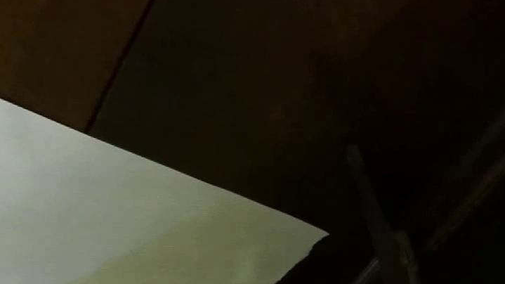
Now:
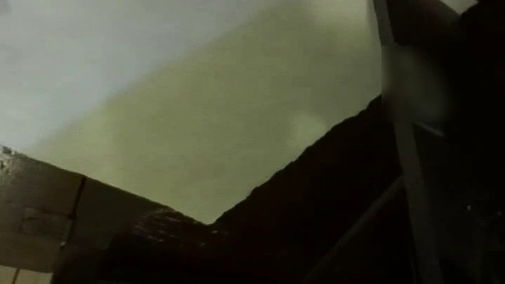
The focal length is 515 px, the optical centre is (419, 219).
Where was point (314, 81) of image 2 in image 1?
out of view
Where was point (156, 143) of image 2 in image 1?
out of view
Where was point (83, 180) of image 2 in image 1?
out of view
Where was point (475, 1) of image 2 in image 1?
[327, 234]
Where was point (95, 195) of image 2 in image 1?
out of view
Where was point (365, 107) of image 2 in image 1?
out of view
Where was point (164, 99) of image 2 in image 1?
out of view
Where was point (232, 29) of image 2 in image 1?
[104, 267]
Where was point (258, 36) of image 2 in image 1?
[130, 271]
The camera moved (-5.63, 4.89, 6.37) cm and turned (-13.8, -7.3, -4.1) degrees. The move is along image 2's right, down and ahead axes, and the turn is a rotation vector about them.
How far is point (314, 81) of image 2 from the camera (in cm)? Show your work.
Match in image 1: out of view, so can't triangulate
Estimated depth: about 36.3 cm
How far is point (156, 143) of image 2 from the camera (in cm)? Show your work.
Match in image 1: out of view, so can't triangulate
Estimated depth: about 39.1 cm
